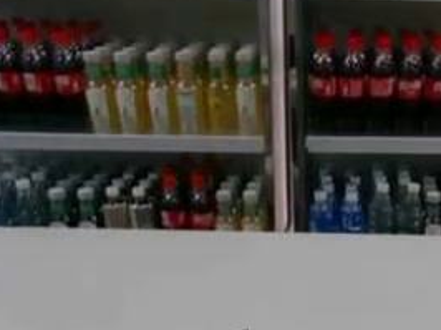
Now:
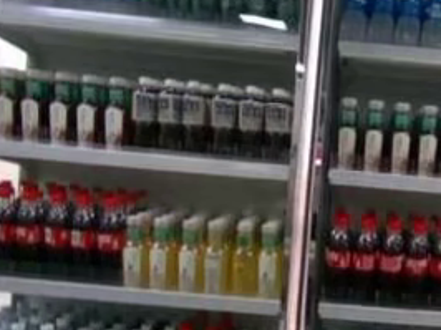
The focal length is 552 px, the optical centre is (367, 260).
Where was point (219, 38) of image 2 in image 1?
out of view
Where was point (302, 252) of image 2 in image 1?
[283, 81]
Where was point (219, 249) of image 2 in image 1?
[191, 84]
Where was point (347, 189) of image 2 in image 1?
[327, 3]
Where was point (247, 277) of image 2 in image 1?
[226, 114]
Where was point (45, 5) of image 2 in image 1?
out of view
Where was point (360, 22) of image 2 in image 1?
out of view
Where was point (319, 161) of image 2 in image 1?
out of view
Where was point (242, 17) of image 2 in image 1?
out of view
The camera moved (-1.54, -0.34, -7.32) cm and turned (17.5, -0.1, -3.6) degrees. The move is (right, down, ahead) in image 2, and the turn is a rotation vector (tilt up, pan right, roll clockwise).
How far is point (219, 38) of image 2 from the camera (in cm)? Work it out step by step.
Same point in image 1: out of view, so can't triangulate
Estimated depth ≈ 144.3 cm
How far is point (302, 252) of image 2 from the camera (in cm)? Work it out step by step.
Same point in image 1: (283, 81)
Lens distortion: small
Without the rotation = (283, 81) rotated by (-17.5, 0.1, 3.6) degrees = (294, 251)
Disparity in x = 294 - 302 = -8 px, too small to triangulate
Estimated depth ≈ 137.2 cm
